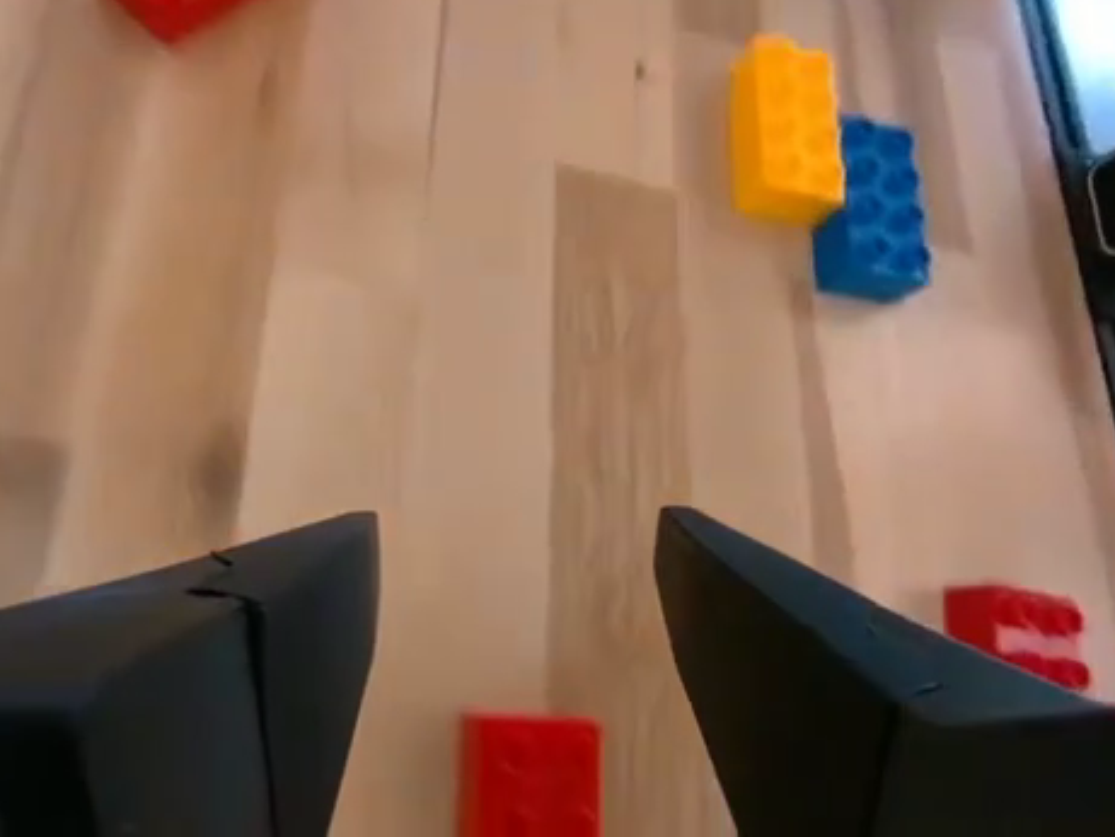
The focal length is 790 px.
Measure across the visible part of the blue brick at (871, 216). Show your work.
Real span ≈ 6.6 cm
Edges: (871, 122), (871, 298)
Span in the image = 298 - 122 = 176 px
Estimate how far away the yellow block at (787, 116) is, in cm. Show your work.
Real span ≈ 6.8 cm
Edges: (787, 39), (787, 221)
Span in the image = 221 - 39 = 182 px
Depth = focal length × real span / span in the image = 790 × 6.8 / 182 = 29.5 cm
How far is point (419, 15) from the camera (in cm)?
27.0
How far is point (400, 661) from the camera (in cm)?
20.4
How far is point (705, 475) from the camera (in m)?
0.24
